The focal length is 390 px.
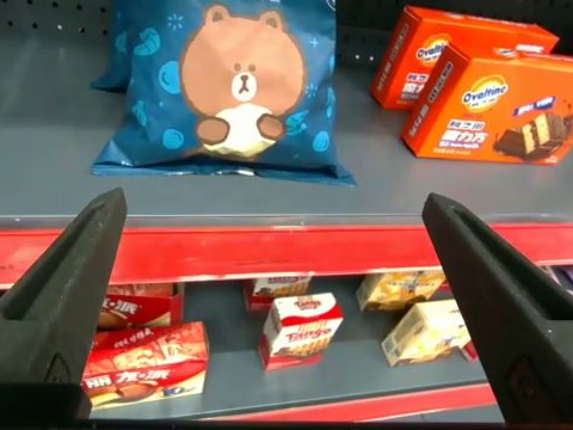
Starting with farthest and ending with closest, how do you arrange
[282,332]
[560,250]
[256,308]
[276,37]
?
[256,308] → [282,332] → [560,250] → [276,37]

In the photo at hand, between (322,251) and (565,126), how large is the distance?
0.978 ft

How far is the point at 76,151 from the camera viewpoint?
0.293 m

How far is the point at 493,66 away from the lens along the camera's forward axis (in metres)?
0.351

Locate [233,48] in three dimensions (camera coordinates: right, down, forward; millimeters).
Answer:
(-35, -110, 254)

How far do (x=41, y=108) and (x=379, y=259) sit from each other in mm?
318

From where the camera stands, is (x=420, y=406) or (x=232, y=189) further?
(x=420, y=406)

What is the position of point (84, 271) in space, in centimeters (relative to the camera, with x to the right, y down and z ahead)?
(-4.7, 1.3, 8.6)

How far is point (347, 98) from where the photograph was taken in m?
0.479

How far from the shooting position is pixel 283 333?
22.51 inches

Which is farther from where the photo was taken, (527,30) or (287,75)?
(527,30)

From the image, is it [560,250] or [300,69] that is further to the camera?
[560,250]

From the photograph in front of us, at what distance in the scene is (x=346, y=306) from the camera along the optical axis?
29.72 inches

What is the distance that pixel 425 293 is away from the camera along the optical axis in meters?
0.769

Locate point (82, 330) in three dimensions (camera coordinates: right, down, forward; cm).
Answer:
(-4.7, 2.7, 8.6)

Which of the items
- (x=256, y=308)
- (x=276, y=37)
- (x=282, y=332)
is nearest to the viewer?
(x=276, y=37)

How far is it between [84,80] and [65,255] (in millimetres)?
346

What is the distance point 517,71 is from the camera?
0.360 metres

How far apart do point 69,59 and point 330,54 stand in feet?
0.931

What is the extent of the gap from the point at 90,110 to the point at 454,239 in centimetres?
33.0

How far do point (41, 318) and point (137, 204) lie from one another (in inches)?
8.14

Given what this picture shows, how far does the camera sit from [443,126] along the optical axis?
0.386m

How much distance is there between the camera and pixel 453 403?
29.29 inches
